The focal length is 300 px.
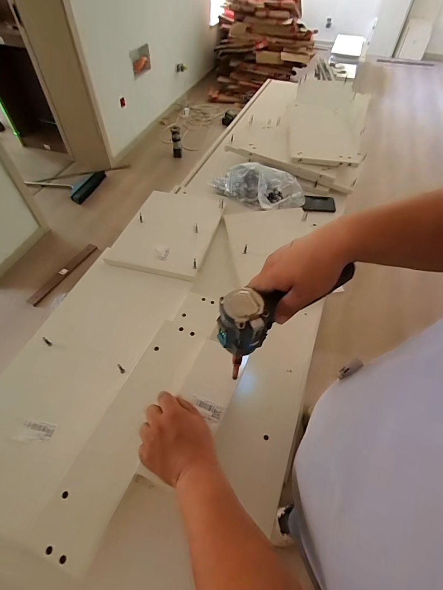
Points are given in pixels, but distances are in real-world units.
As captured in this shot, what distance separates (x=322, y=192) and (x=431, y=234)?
0.780 meters

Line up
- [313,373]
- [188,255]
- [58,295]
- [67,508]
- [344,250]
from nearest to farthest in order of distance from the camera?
[344,250] < [67,508] < [188,255] < [313,373] < [58,295]

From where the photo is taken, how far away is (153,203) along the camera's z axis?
969 millimetres

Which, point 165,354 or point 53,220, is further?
point 53,220

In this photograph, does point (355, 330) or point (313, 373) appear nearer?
point (313, 373)

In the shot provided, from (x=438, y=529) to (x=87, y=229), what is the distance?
9.062 ft

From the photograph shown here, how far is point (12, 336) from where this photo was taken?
188.9 centimetres

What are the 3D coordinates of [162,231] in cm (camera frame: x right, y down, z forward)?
(-17.7, -18.9, 90.2)

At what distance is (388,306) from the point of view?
153.1 centimetres

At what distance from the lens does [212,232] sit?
881mm

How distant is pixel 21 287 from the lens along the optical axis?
214.9 centimetres

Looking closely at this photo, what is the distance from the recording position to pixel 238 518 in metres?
0.337

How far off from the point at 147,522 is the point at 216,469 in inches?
7.80

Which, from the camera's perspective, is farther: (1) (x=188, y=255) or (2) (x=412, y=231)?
(1) (x=188, y=255)

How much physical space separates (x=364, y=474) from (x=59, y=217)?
2694 mm

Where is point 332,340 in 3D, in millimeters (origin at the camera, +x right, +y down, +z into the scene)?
(600, 248, 1635)

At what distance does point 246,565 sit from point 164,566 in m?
0.256

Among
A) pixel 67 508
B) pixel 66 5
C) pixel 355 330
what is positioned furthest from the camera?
pixel 66 5

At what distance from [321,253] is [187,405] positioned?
317mm

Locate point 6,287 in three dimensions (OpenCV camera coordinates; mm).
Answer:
(-1481, -54, 2081)

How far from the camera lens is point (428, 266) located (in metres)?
0.370

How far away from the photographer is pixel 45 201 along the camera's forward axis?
2.370 meters

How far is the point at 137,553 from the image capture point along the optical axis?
0.462 meters
